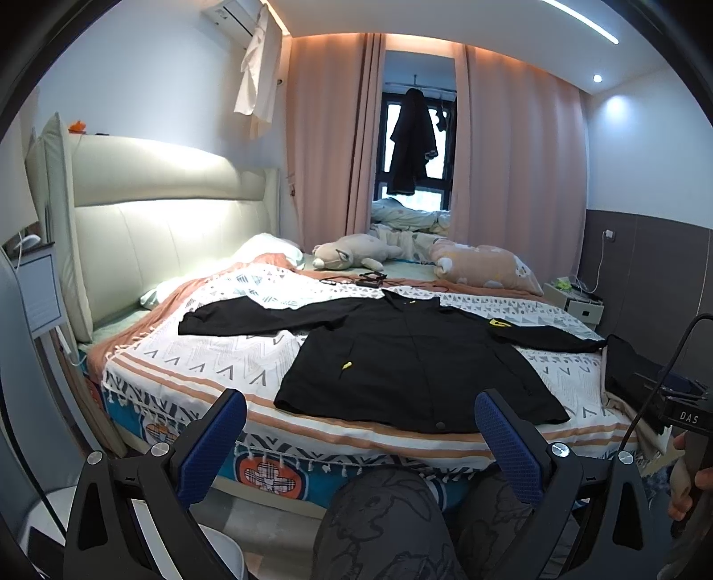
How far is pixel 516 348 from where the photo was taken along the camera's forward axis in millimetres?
714

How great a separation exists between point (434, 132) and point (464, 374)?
8.490ft

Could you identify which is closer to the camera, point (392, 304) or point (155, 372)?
point (155, 372)

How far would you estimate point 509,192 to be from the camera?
1.719 meters

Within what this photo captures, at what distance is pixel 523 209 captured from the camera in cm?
171.3

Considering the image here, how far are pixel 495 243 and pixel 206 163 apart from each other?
77.27 inches

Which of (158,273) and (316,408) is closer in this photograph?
(316,408)

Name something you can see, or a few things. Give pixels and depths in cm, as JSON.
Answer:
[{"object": "patterned bedspread", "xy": [201, 353], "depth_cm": 56.3}, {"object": "black long-sleeved jacket", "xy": [401, 353], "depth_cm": 63.5}]

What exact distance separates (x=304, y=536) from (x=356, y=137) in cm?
217.6

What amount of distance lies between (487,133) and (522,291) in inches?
48.70

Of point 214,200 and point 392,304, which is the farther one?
point 214,200

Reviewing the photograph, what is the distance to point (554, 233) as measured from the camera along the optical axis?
1.710 meters

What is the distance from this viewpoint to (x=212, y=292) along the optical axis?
2.624 ft

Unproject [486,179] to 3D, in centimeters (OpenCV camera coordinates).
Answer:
(95.1, -96.3, 169.7)

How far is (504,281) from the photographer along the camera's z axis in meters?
1.347

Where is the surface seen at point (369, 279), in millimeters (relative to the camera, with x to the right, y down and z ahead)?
(54, -144, 1325)

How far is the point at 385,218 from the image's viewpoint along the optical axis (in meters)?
2.089

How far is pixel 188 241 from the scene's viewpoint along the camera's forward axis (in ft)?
3.270
